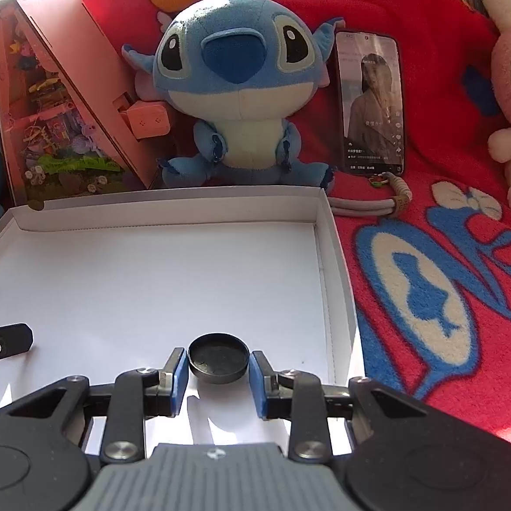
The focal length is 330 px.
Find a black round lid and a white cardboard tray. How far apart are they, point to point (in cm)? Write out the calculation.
Black round lid: pixel (217, 355), depth ≈ 16.3 cm
White cardboard tray: pixel (113, 281), depth ≈ 23.3 cm
Gap across the image ≈ 8.6 cm
Depth gap = 23.3 − 16.3 = 7.0 cm
Distance = √(gap across the image² + depth gap²) = √(8.6² + 7.0²) = 11.1 cm
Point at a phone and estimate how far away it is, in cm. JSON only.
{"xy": [368, 66], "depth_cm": 26.0}
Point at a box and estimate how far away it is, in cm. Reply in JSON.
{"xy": [64, 93], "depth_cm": 24.8}
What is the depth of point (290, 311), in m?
0.20
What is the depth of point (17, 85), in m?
0.23
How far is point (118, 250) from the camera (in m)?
0.26
